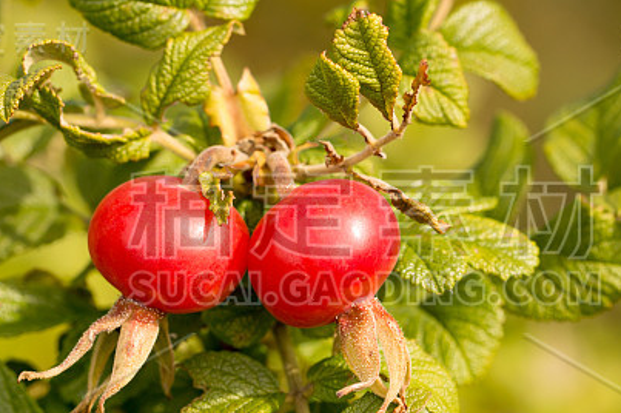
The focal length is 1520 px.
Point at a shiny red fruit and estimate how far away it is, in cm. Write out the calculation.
Pixel: (167, 245)
Edges: (94, 214), (242, 278)
Apparent size = sqrt((242 - 94)^2 + (278 - 214)^2) = 161 px
True size: about 2.5 cm
Depth = focal length * true size / apparent size = 1520 * 2.5 / 161 = 23.6 cm
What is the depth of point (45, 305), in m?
0.281
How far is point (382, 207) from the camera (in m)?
0.240
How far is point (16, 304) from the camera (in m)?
0.281
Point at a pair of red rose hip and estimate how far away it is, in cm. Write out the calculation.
Pixel: (278, 262)
Edges: (96, 265), (386, 275)
Apparent size = sqrt((386 - 96)^2 + (275 - 265)^2) = 290 px
True size: about 4.6 cm
Depth = focal length * true size / apparent size = 1520 * 4.6 / 290 = 24.1 cm
